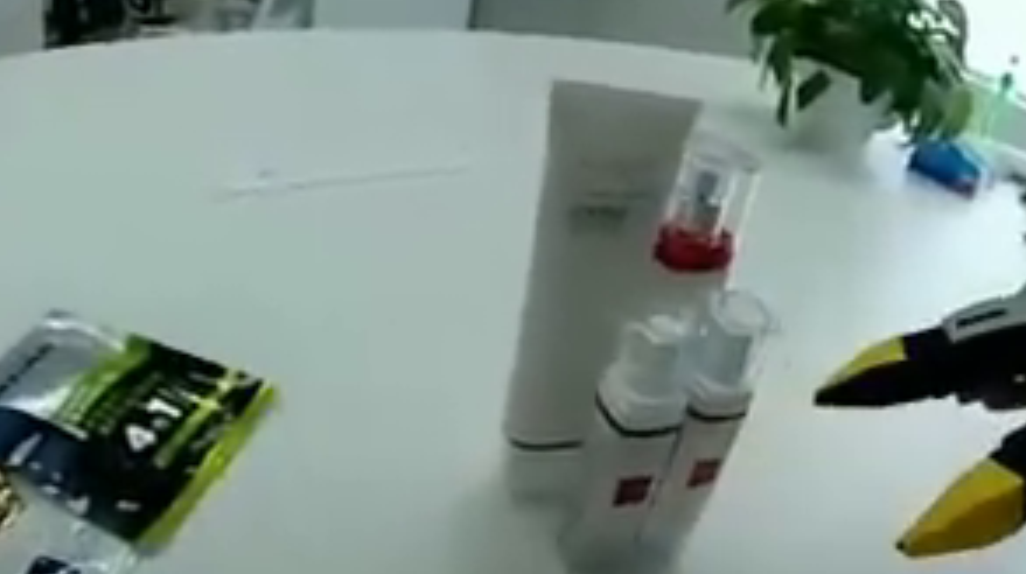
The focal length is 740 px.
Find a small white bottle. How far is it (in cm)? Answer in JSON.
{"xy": [642, 393], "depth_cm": 25.8}
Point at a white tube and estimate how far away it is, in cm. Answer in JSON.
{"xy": [611, 141], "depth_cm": 24.8}
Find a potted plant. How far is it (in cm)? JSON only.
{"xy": [859, 54], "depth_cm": 88.5}
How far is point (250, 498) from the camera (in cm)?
30.6
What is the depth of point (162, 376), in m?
0.352
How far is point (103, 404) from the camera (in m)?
0.327
